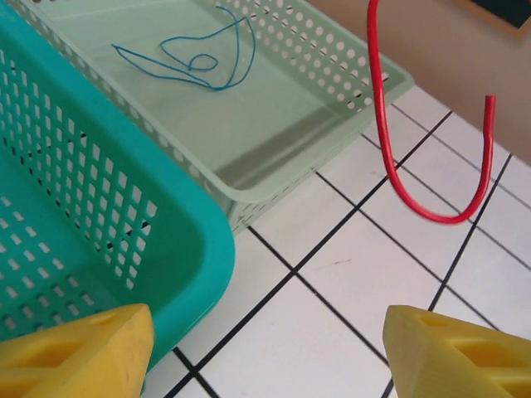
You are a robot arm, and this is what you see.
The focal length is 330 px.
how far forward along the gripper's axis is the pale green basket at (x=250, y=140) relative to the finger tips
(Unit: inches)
9.6
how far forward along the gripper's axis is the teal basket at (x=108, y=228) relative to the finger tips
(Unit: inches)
3.5
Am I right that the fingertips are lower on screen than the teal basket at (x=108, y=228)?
Yes
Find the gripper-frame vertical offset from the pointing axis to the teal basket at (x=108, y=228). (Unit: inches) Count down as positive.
0.9
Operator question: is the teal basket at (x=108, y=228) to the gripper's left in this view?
Yes
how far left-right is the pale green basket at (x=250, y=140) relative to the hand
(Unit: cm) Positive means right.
-1.6
